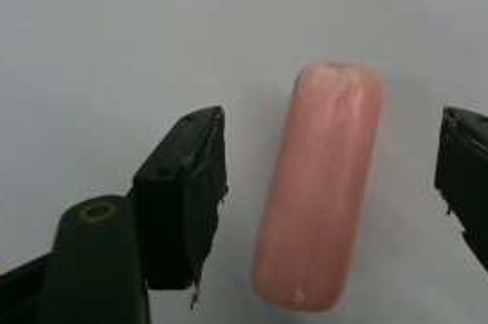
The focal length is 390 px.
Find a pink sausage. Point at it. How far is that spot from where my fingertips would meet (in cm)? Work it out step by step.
Where the fingertips would meet: pixel (329, 135), depth ≈ 11.2 cm
Pink sausage: pixel (308, 227), depth ≈ 11.3 cm
Forward = object depth - fingertip depth = 11.3 - 11.2 = 0.1 cm
Right of the fingertips ≈ -0.6 cm
Down from the fingertips ≈ 2.7 cm
Distance = sqrt(forward^2 + right^2 + down^2) = sqrt(0.1^2 + (-0.6)^2 + 2.7^2) = 2.8 cm
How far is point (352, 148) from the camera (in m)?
0.119
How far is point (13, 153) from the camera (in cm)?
17.9
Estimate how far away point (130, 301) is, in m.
0.049
